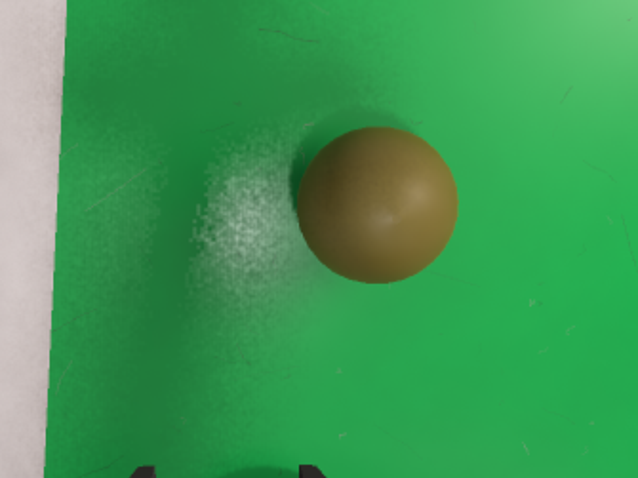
Give the depth of the ball at (378, 204) relative to the camera. Use a full sentence.
In camera coordinates, the ball at (378, 204) has a depth of 9.6 inches.
Give the depth of the spot at pixel (332, 37) relative to the camera. Use a full sentence.
In camera coordinates, the spot at pixel (332, 37) has a depth of 11.5 inches.
Give the depth of the spot at pixel (459, 320) relative to the camera. Use a full sentence.
In camera coordinates, the spot at pixel (459, 320) has a depth of 13.0 inches.
Give the depth of the spot at pixel (244, 77) relative to the camera. Use a full sentence.
In camera coordinates, the spot at pixel (244, 77) has a depth of 11.4 inches.
Give the depth of the spot at pixel (193, 477) relative to the camera. Use a full sentence.
In camera coordinates, the spot at pixel (193, 477) has a depth of 12.8 inches.
